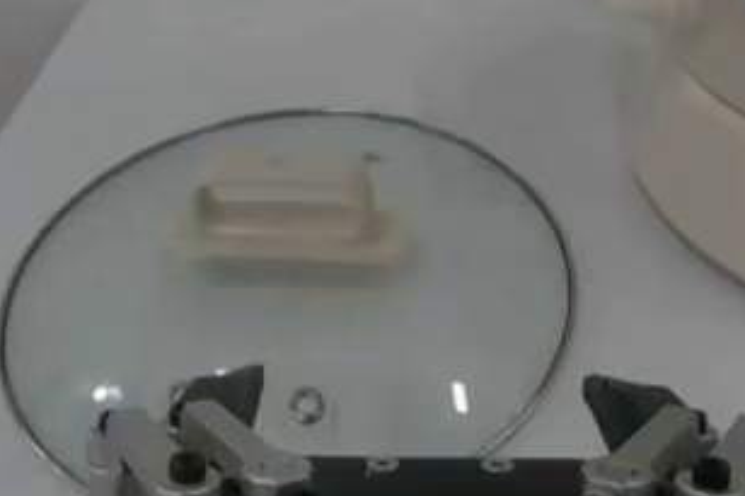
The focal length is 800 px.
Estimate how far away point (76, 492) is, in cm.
32.0
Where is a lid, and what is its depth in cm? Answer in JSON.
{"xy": [322, 245], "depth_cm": 37.9}
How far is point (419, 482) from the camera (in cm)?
15.4
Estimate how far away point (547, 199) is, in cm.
44.8
